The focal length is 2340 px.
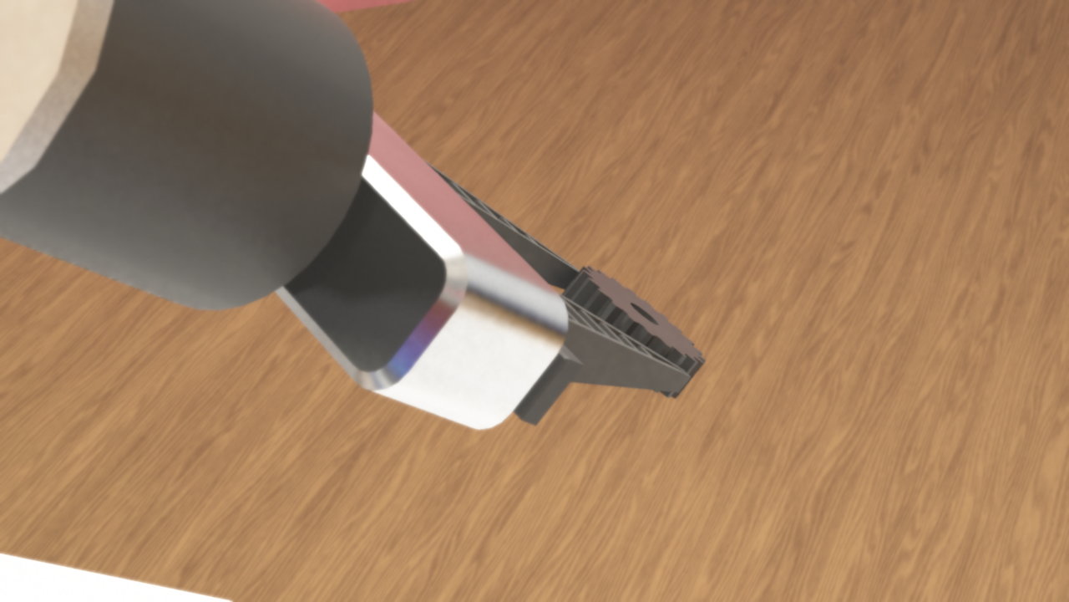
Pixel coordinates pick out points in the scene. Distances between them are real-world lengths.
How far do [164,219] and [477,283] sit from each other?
0.180ft

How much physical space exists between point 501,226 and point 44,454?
2048mm

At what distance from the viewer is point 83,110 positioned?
1.197ft

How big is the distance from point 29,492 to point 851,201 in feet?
3.774

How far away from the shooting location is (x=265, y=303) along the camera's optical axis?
2791mm

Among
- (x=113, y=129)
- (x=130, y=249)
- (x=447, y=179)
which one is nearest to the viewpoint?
(x=113, y=129)

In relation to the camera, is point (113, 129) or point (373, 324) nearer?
point (113, 129)

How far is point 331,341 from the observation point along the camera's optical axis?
414 millimetres

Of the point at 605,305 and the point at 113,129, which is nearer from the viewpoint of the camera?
the point at 113,129

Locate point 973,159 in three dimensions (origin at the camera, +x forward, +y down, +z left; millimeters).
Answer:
(3134, -189, -587)

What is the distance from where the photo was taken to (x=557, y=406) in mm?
2577

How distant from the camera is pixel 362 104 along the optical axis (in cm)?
41.6

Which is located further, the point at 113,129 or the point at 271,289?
the point at 271,289

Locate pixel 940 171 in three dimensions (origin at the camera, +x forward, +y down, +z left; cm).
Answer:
(310.0, -17.1, -53.7)

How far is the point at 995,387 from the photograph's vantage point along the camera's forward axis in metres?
2.607

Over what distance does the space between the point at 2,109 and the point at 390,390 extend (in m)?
0.099

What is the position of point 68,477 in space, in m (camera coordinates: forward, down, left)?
(2.458, 0.184, 0.489)

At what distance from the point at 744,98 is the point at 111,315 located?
3.331ft

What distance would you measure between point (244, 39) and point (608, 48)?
311.6cm

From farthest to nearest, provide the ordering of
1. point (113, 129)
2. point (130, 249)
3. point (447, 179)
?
point (447, 179) → point (130, 249) → point (113, 129)

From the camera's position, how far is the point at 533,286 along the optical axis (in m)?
0.424

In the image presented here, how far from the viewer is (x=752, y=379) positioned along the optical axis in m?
2.627

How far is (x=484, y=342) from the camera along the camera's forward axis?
0.414m
